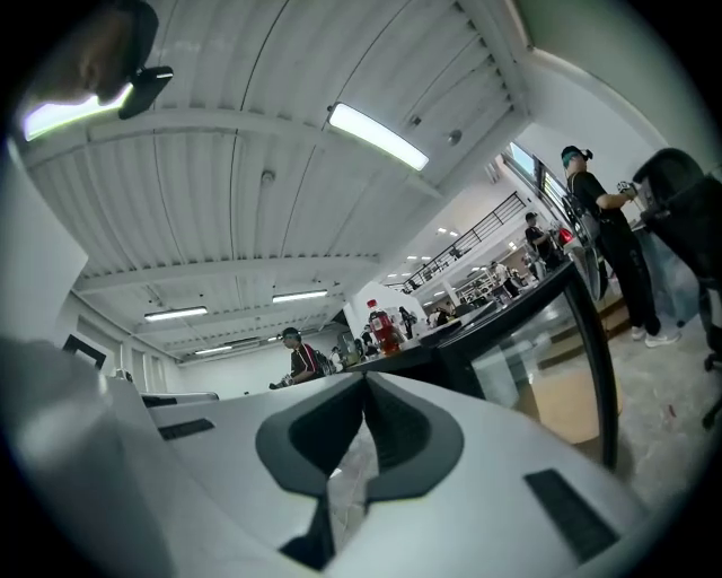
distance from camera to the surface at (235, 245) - 6.3 ft.
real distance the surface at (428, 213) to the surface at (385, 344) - 9.6 ft.
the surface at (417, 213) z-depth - 9.5 ft.
